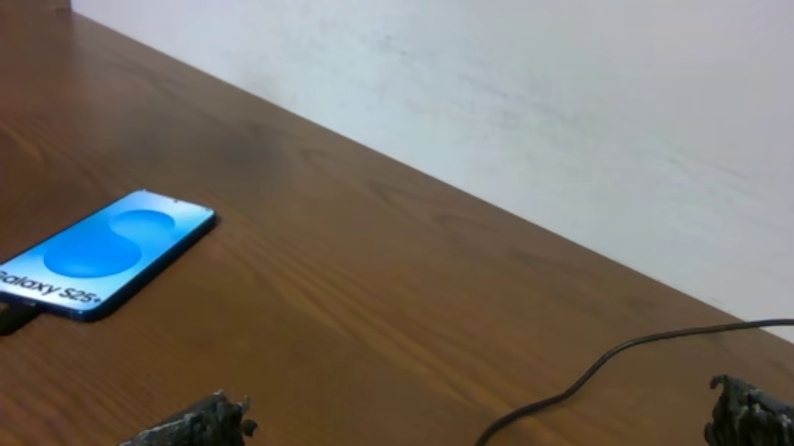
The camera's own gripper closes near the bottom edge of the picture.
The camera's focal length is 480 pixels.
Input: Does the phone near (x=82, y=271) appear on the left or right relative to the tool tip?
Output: Left
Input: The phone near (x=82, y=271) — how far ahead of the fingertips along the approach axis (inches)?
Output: About 8.3 inches
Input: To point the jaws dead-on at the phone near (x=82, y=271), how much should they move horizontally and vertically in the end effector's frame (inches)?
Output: 10.2 inches left and 2.6 inches down
